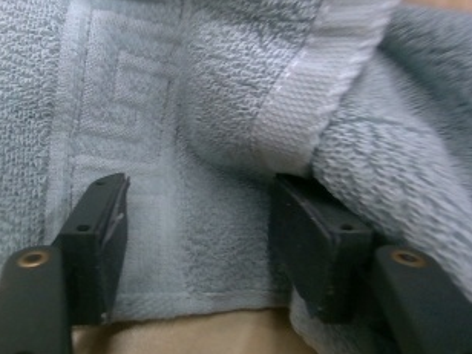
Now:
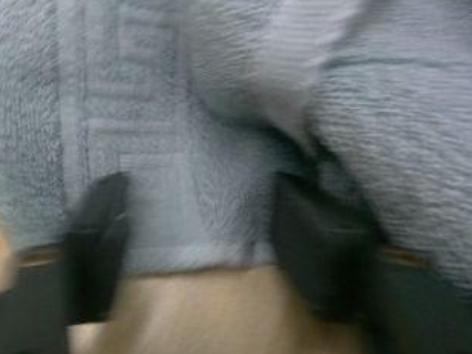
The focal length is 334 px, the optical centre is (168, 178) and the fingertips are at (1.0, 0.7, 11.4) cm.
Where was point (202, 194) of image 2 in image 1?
[183, 238]
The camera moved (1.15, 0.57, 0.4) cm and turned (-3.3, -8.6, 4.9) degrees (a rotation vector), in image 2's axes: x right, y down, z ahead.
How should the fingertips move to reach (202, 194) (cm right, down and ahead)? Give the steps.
Match in image 1: (183, 238)
Lens distortion: small
With the camera's turn undone = (183, 238) rotated by (3.3, 8.6, -4.9) degrees = (238, 216)
Disparity in x = 238 - 202 = 36 px
Pixels from centre = 238 - 168 = 70 px
Depth = (focal length * move right - pixels from centre * move ahead) / disparity = (334 * 1.15 - 70 * 0.4) / 36 = (384.1 - 28) / 36 = 356.1 / 36 = 9.9 cm
Right of the camera = (x - centre x) * depth / focal length = (202 - 168) * 9.9 / 334 = 1.0 cm
Down from the camera = (y - centre y) * depth / focal length = (194 - 178) * 9.9 / 334 = 0.5 cm
Offset = (right, down, depth) - fingertips = (1.0, 0.5, 9.9) - (1.0, 0.7, 11.4) = (0.0, -0.2, -1.5) cm
Between the fingers? yes
